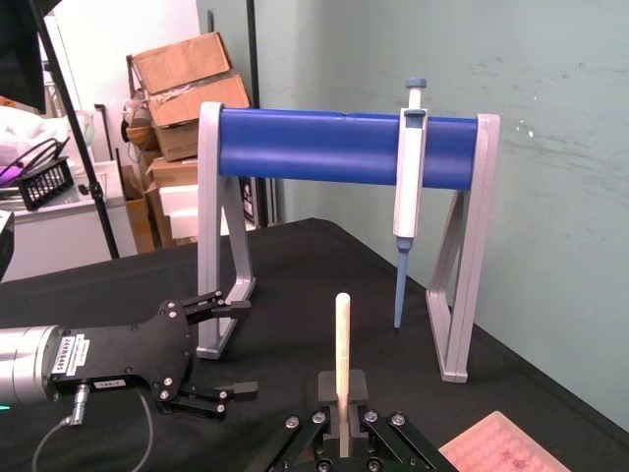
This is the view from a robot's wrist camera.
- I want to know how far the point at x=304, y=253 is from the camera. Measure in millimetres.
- Its depth is about 685mm.
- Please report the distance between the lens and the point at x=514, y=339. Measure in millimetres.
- About 800mm from the camera.
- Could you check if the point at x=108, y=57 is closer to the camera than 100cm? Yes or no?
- No
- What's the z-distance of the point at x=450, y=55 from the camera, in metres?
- Approximately 0.778m.
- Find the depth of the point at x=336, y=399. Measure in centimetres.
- Maybe 15.1cm.
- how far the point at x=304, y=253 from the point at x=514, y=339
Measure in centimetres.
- ~48.4cm
